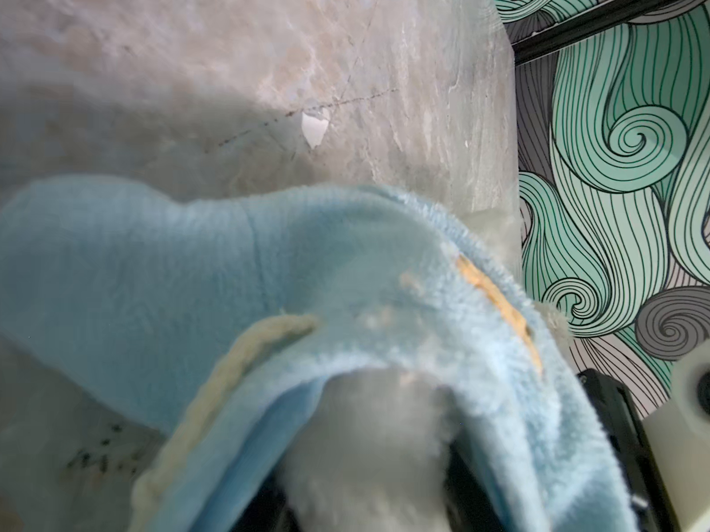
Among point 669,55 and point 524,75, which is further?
point 524,75

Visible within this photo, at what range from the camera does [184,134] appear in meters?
0.105

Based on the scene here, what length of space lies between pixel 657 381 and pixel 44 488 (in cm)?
79.5

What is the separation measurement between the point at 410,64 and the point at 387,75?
0.043 m

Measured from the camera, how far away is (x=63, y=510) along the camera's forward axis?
0.077 meters

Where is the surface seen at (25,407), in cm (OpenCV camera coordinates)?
(-7.9, 3.2, 7.3)

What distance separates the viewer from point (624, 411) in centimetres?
17.0

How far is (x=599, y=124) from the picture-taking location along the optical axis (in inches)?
22.37

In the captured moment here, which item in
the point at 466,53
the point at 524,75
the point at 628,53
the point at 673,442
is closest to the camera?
the point at 673,442

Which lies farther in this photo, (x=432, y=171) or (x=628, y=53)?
(x=628, y=53)

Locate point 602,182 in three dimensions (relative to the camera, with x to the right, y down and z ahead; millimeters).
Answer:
(483, -151, 567)

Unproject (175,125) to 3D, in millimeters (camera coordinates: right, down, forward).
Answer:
(-59, -44, 103)

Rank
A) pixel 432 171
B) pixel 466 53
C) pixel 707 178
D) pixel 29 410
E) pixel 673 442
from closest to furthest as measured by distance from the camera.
pixel 29 410, pixel 673 442, pixel 432 171, pixel 466 53, pixel 707 178

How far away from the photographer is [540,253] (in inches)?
24.97

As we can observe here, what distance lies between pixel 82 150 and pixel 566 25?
802 millimetres

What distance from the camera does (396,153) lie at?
0.215 m

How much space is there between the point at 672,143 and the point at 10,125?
0.788 meters

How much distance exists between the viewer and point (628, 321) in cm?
55.0

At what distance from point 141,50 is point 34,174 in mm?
47

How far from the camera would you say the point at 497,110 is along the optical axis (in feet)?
1.530

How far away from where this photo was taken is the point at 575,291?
598 millimetres

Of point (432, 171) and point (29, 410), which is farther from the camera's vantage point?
point (432, 171)

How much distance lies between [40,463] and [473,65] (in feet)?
1.523
